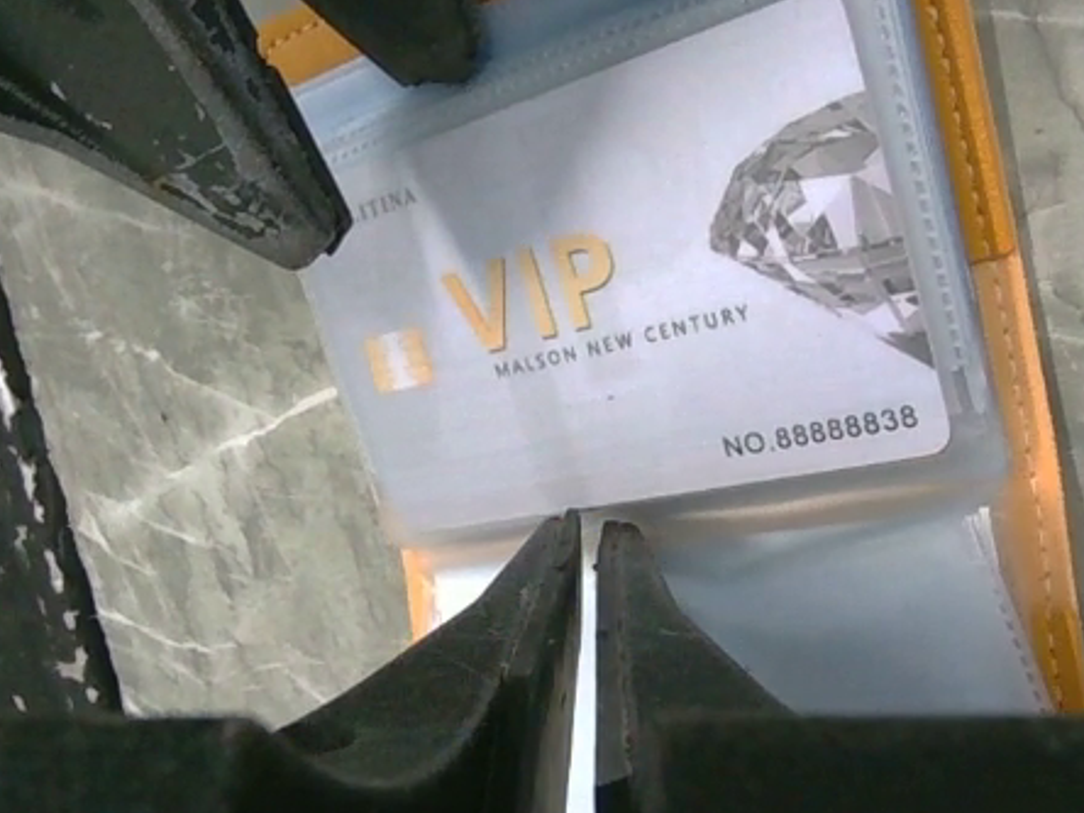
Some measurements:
[request] How wide is the pale credit card near (611, 291) from the gripper's point of view?
[A] 53 millimetres
[B] 18 millimetres
[C] 37 millimetres
[D] 26 millimetres
[reply] A
[request] camera to the pale credit card near (611, 291) distance pls
[A] 67 millimetres
[B] 134 millimetres
[reply] B
